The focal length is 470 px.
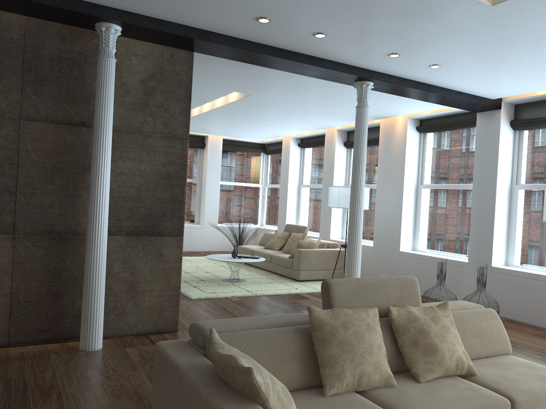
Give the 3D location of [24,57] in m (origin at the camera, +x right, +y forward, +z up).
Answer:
(-2.17, 4.12, 1.29)

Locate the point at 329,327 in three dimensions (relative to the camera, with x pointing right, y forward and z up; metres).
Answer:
(0.32, 2.69, -0.70)

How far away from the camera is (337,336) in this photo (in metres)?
2.66

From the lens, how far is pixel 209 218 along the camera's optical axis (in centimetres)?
1226

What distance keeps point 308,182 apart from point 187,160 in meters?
6.84

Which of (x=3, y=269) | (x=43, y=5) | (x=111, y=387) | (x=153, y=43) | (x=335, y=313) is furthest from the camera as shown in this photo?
(x=153, y=43)

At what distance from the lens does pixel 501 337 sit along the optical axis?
11.4 ft

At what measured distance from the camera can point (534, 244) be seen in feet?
21.3

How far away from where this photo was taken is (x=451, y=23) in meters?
3.97

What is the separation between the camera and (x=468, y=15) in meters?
3.79

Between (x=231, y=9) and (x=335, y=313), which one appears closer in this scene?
(x=335, y=313)

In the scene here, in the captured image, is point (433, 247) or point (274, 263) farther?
point (274, 263)

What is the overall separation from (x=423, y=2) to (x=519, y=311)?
14.8 ft

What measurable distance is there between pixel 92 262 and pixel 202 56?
2.59 m

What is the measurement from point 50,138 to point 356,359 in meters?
3.29

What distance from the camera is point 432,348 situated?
114 inches

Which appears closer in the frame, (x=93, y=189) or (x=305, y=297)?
(x=93, y=189)

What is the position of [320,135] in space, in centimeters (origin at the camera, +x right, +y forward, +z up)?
(110, 1099, 160)

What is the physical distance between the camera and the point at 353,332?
270cm

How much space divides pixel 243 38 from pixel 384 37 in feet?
4.43

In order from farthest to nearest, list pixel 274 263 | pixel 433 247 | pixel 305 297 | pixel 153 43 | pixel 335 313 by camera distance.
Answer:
pixel 274 263 → pixel 433 247 → pixel 305 297 → pixel 153 43 → pixel 335 313

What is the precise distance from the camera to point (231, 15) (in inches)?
160

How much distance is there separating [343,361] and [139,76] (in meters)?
3.36
